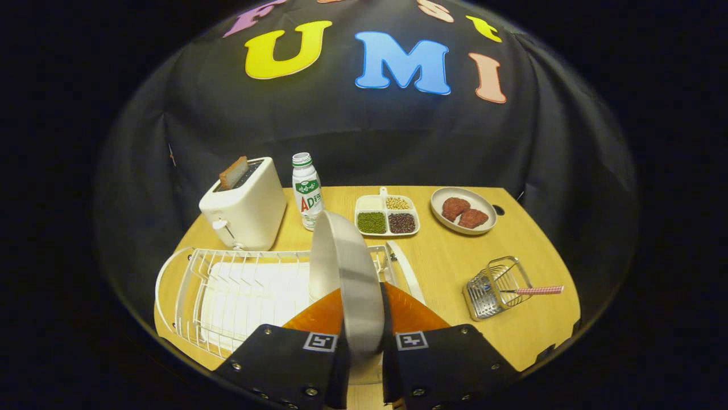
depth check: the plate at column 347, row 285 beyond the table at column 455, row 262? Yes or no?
no
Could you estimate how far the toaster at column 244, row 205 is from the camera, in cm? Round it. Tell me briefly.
Maybe 27cm.
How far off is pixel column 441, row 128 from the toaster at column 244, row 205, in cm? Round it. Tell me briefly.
Approximately 69cm.
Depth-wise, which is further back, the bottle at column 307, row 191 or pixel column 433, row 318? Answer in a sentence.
The bottle at column 307, row 191 is more distant.
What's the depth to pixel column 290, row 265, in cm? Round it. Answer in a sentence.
I'd say 33cm.
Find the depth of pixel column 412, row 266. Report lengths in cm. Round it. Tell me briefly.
Roughly 34cm.
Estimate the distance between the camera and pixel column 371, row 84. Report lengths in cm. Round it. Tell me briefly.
Roughly 48cm from the viewpoint.
